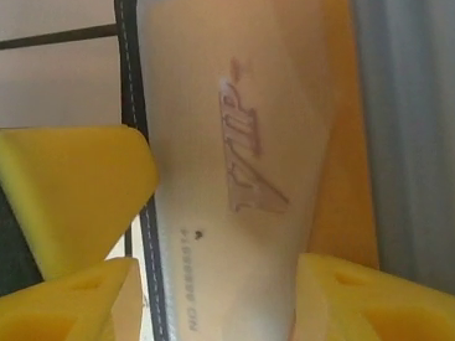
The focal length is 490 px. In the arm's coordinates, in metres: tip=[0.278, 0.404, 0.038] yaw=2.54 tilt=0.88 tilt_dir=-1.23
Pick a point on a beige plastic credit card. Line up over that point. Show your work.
Beige plastic credit card: pixel (242, 55)
Going straight down, the gripper lands at: (268, 262)
Gap right in the image: about -0.004 m
Gap up in the image: about 0.045 m
Image right, in the arm's axes = (cos(yaw), sin(yaw)) = (cos(2.54), sin(2.54)) = (-0.824, 0.566)
Image up, in the arm's axes = (-sin(yaw), cos(yaw)) = (-0.566, -0.824)
Move = gap right * image right + gap up * image up = -0.004 * (-0.824, 0.566) + 0.045 * (-0.566, -0.824) = (-0.022, -0.039) m
Target = tip + move = (0.278, 0.404) + (-0.022, -0.039) = (0.256, 0.365) m
Distance to move = sqrt((-0.022)^2 + (-0.039)^2) = 0.045 m
Lined up before moving (within 0.02 m)? 0.045 >= 0.02, so no
